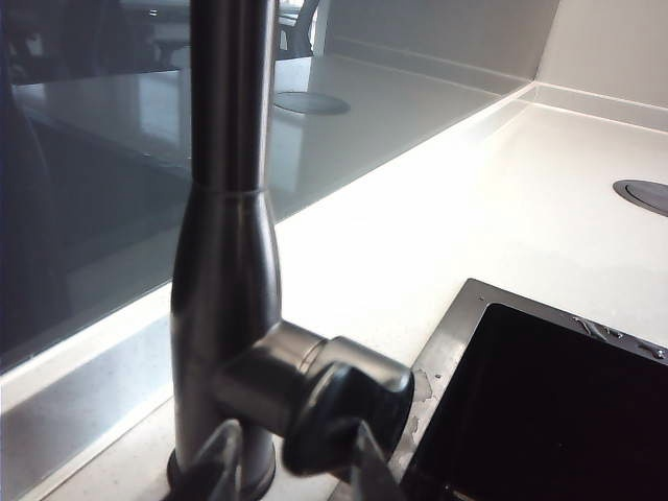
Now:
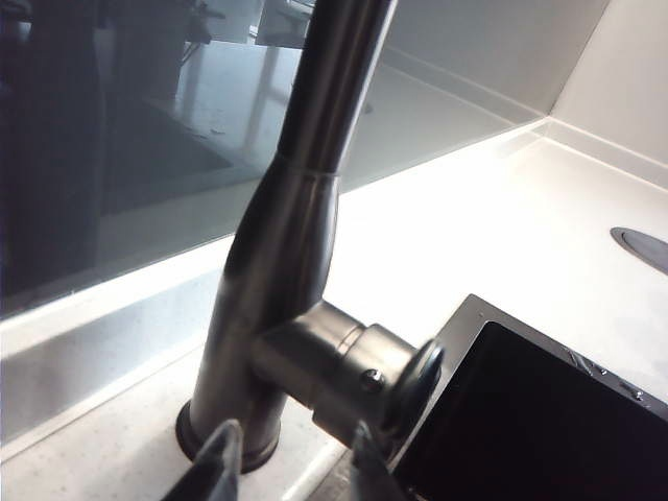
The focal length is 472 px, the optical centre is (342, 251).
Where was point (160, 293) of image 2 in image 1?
[127, 340]
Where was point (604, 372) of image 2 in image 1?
[621, 335]
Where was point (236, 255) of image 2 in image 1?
[178, 291]
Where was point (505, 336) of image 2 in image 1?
[511, 316]
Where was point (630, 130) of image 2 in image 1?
[619, 79]
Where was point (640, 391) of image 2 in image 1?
[661, 349]
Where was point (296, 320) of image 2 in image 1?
[255, 347]
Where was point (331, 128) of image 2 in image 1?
[240, 143]
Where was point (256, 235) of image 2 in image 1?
[191, 267]
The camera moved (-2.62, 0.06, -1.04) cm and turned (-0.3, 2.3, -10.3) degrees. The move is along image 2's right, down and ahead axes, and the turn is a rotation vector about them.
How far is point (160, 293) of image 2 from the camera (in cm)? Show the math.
Same point in image 1: (127, 340)
Lens distortion: small
Without the rotation = (127, 340) rotated by (0.3, -2.3, 10.3) degrees = (91, 297)
Shift in x = 91 - 160 = -69 px
Pixels from centre = 91 - 342 = -251 px
Depth = (focal length · move right - pixels from centre · move ahead) / shift = (472 · (-2.62) - (-251) · (-1.04)) / (-69) = (-1236.64 - 261.04) / (-69) = -1497.68 / (-69) = 21.7 cm
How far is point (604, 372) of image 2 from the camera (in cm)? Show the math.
Same point in image 1: (621, 335)
Lens distortion: small
Without the rotation = (621, 335) rotated by (0.3, -2.3, 10.3) degrees = (577, 376)
Shift in x = 577 - 604 = -27 px
Pixels from centre = 577 - 342 = 235 px
Depth = (focal length · move right - pixels from centre · move ahead) / shift = (472 · (-2.62) - 235 · (-1.04)) / (-27) = (-1236.64 - (-244.4)) / (-27) = -992.24 / (-27) = 36.7 cm
